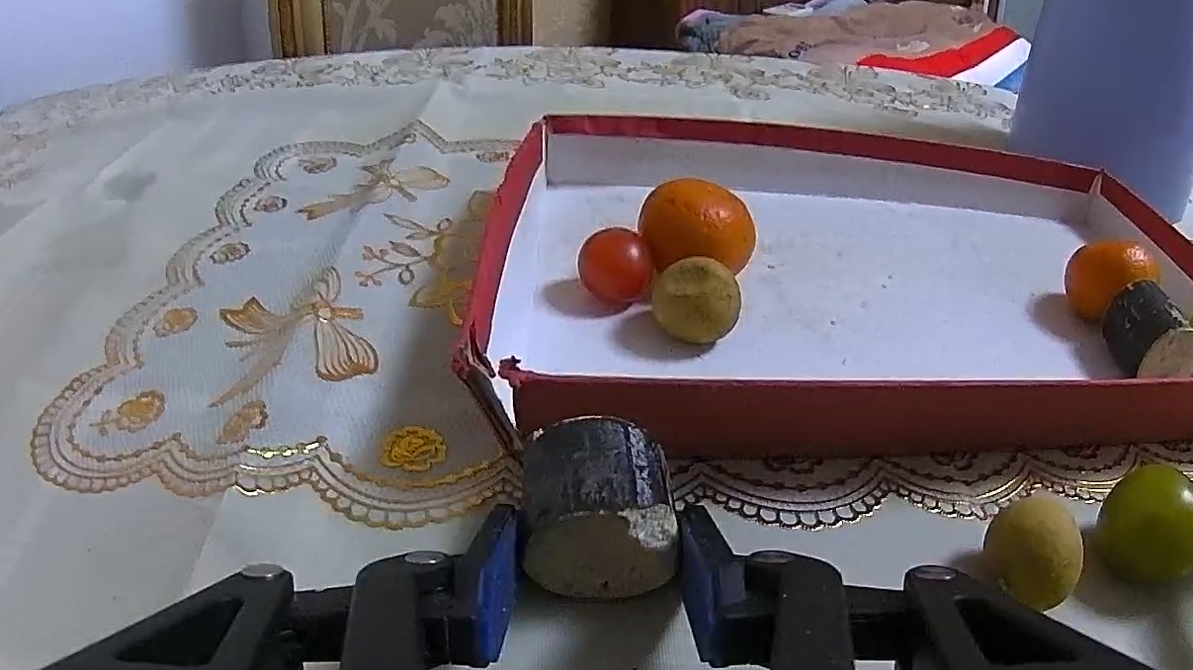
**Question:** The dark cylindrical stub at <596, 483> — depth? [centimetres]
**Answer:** 14.3

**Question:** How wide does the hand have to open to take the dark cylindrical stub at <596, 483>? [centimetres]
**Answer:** 3.0

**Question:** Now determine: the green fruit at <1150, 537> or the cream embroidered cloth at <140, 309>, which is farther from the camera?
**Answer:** cream embroidered cloth

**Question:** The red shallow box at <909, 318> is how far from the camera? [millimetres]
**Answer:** 265

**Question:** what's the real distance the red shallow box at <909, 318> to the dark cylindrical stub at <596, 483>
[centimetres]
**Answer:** 17.5

